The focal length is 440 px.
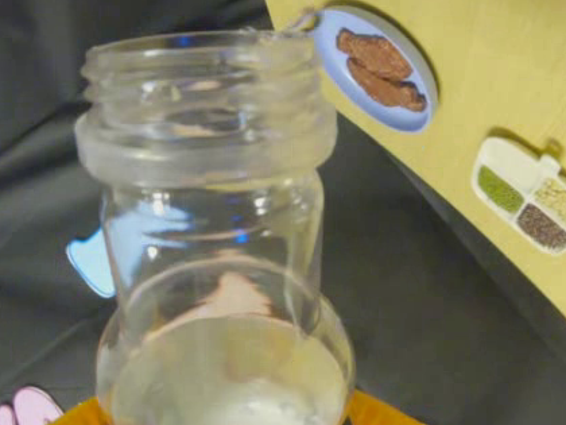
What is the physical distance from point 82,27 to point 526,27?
912 mm

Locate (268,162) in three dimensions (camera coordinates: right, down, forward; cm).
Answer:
(-0.2, -1.0, 7.6)

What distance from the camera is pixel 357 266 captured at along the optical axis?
2.468ft

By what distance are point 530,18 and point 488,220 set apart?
1.184 feet

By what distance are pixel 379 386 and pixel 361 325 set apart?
0.126 m

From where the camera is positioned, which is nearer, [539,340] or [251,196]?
[251,196]

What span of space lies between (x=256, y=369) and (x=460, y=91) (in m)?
0.415

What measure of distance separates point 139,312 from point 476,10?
14.15 inches

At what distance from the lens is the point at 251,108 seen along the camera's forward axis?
73mm

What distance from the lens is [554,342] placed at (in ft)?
2.091

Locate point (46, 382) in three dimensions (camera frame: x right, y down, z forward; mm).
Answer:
(-547, 462, 861)

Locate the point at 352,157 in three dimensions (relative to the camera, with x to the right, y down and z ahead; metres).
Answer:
(0.130, -0.117, 0.807)

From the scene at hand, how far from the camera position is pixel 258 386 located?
0.298 ft

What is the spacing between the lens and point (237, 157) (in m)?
0.074

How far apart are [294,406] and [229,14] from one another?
1132mm

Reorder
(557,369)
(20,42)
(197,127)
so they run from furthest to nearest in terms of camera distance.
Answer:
(20,42)
(557,369)
(197,127)

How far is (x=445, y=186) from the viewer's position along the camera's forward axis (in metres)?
0.602

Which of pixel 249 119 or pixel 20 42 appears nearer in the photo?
pixel 249 119

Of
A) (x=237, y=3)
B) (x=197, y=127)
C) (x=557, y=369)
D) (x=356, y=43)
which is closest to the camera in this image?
(x=197, y=127)

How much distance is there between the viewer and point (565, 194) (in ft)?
1.202

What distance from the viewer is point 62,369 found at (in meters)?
0.857

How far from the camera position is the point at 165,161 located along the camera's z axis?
72 millimetres

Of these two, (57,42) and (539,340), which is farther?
(57,42)
